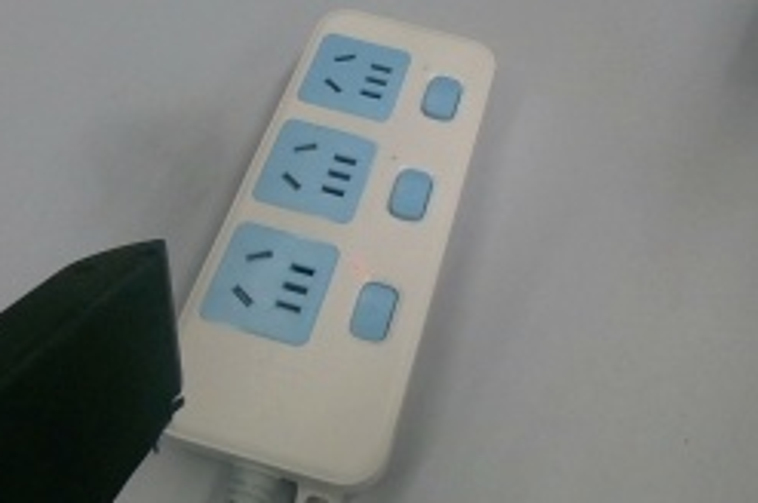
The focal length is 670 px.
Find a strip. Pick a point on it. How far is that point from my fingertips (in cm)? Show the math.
Where the fingertips would meet: at (499, 256), depth ≈ 11.2 cm
Strip: at (336, 243), depth ≈ 21.0 cm
Forward = object depth - fingertip depth = 21.0 - 11.2 = 9.8 cm
Right of the fingertips ≈ -4.2 cm
Down from the fingertips ≈ 0.2 cm
Straight-line distance = √(forward² + right² + down²) = √(9.8² + (-4.2)² + 0.2²) = 10.7 cm
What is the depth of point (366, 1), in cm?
29.8
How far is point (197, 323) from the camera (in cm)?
19.5
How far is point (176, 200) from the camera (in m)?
0.246
